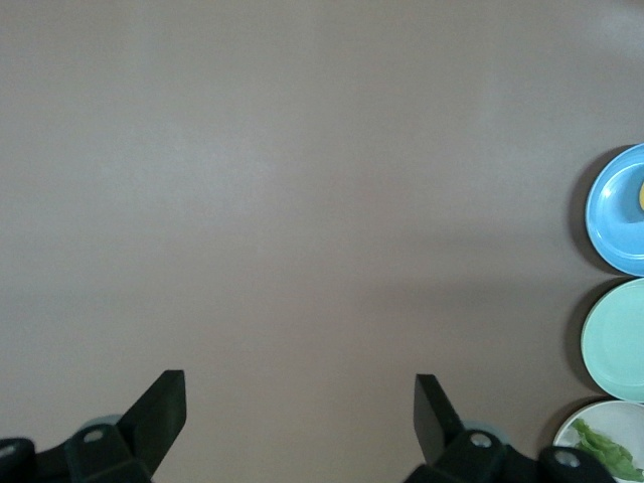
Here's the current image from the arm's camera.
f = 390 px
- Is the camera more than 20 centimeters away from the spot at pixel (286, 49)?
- Yep.
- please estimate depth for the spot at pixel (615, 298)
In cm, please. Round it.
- About 58 centimeters from the camera.
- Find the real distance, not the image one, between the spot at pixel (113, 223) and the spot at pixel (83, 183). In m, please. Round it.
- Somewhere around 0.08 meters.
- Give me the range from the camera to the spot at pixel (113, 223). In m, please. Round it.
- Roughly 0.60 meters.
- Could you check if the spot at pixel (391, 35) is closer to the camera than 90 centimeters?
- Yep.
